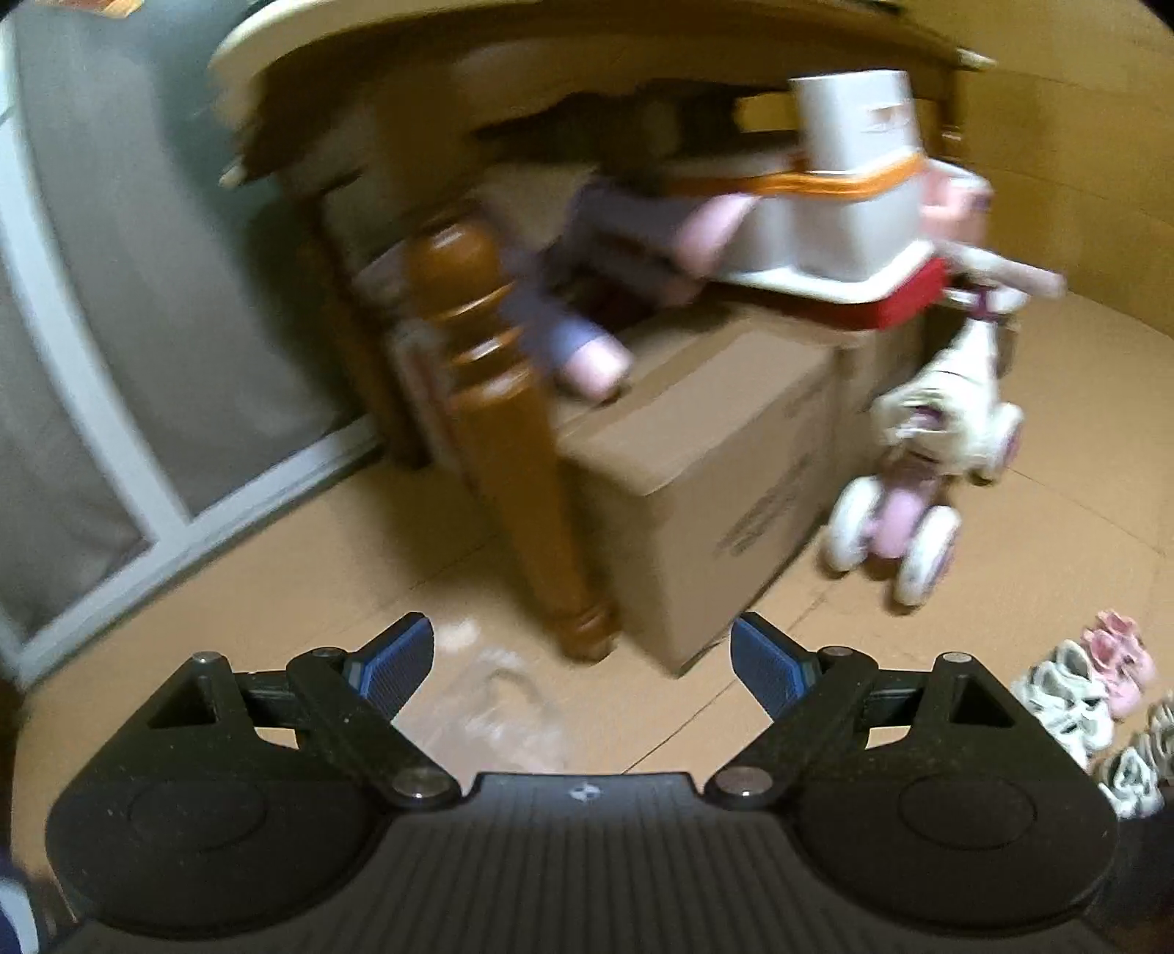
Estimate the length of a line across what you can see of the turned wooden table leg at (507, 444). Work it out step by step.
Physical size ≈ 8.8 cm
Edge pixels: (462, 459), (550, 430)
Apparent size = √((550 − 462)² + (459 − 430)²) = 93 px
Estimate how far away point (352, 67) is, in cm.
27.1
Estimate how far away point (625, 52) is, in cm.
36.1
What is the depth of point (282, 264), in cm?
103.8
